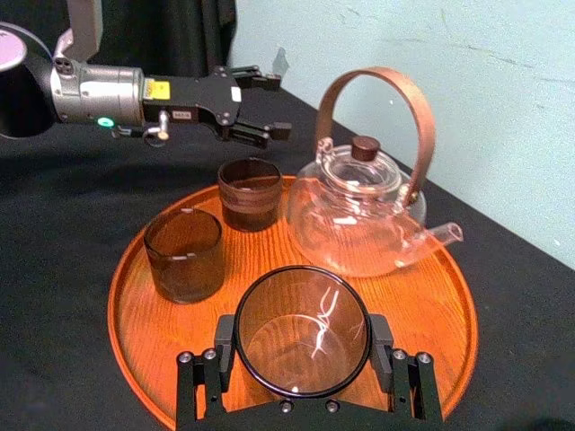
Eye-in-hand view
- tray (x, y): [449, 304]
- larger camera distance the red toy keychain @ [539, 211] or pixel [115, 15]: Not found
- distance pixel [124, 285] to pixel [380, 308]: 240 mm
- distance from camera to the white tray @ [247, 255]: No white tray in view
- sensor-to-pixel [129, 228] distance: 404 mm
